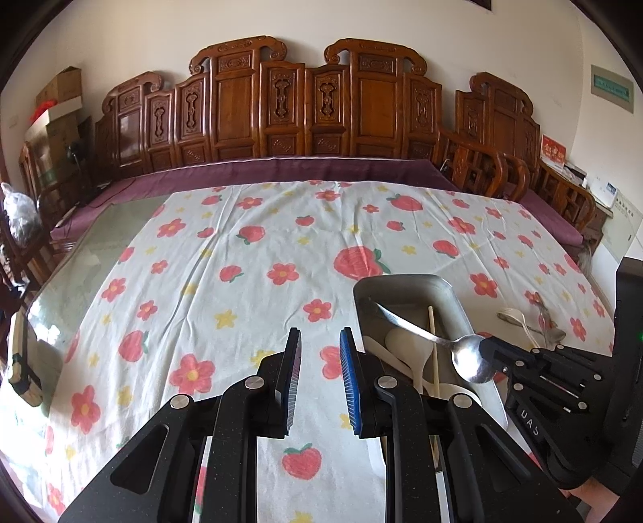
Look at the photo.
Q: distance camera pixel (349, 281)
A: Around 33.9 cm.
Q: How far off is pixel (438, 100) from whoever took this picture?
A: 93.6 cm from the camera.
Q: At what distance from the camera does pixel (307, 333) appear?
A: 27.8 cm, roughly.
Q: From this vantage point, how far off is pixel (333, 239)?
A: It's roughly 40.8 cm from the lens.
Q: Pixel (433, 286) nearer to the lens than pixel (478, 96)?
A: Yes.
